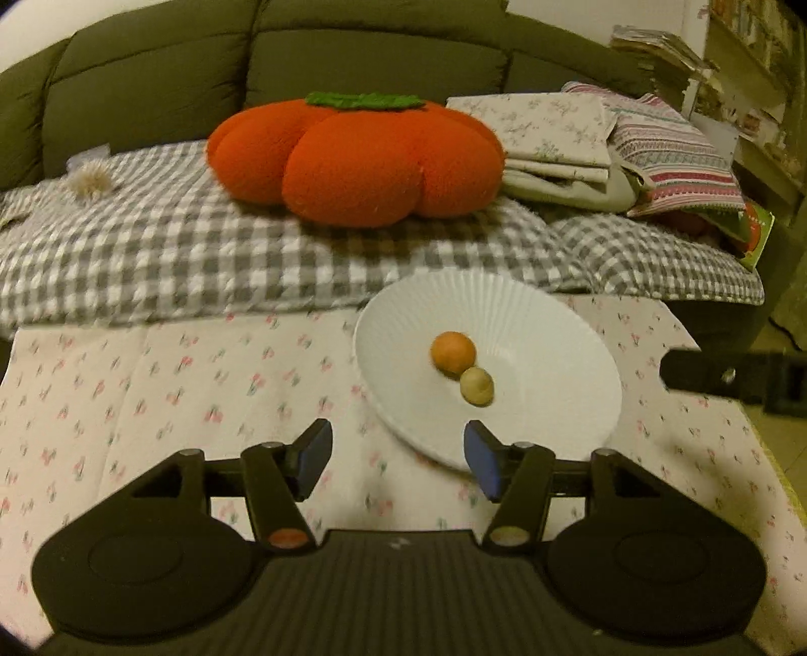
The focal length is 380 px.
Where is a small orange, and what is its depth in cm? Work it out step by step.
Position in the image: (452, 349)
Opposite edges: (435, 365), (470, 339)
Size in the image = √((470 - 435)² + (365 - 339)²) = 44 px
Actual size ≈ 3.4 cm
Depth = focal length × actual size / size in the image = 380 × 3.4 / 44 = 29.4 cm
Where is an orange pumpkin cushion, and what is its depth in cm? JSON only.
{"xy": [357, 167], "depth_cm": 30.0}
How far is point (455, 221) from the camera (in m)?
0.406
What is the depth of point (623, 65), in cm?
72.0
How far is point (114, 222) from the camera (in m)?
0.314
